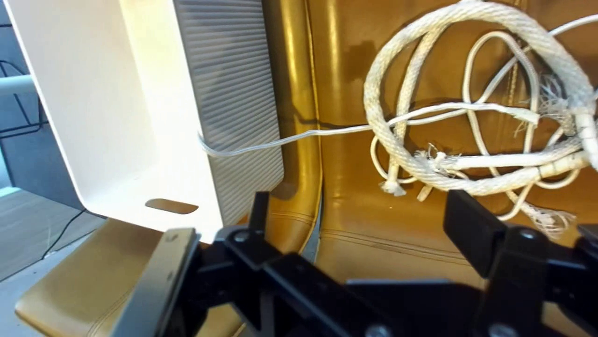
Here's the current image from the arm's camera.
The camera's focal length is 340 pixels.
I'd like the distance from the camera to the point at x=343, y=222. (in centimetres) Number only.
48.9
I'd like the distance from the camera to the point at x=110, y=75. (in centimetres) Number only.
54.1
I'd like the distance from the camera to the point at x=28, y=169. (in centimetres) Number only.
243.9
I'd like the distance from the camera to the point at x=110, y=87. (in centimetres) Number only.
54.3
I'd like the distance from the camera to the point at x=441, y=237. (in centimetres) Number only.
44.1
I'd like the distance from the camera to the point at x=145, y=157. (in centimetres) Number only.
59.9
